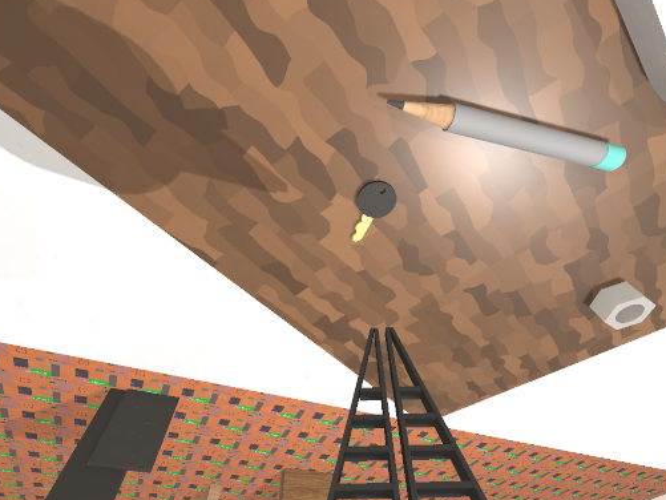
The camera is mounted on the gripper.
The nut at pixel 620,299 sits 231 millimetres from the camera.
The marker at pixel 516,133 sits 156 millimetres from the camera.
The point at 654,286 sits 243 millimetres from the camera.
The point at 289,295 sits 239 millimetres from the camera.
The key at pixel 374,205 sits 191 millimetres from the camera.
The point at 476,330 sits 268 millimetres from the camera.
